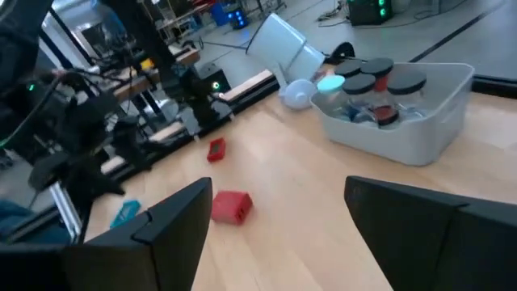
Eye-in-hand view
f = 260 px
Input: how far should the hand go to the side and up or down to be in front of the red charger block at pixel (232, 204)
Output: 5.0 centimetres left / 16.8 centimetres down.
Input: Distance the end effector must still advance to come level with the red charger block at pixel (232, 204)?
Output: 24.3 centimetres.
